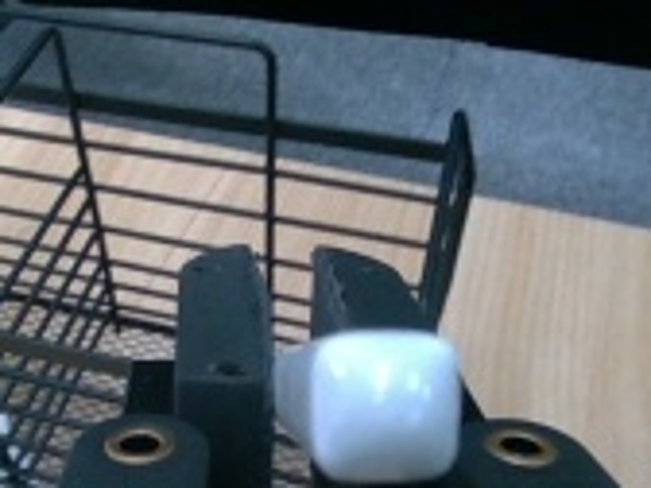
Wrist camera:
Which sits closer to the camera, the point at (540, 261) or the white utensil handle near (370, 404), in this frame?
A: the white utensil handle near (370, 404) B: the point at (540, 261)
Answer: A: the white utensil handle near (370, 404)
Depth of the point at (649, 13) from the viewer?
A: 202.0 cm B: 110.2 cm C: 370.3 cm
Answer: B: 110.2 cm
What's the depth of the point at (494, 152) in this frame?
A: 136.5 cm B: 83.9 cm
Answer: A: 136.5 cm
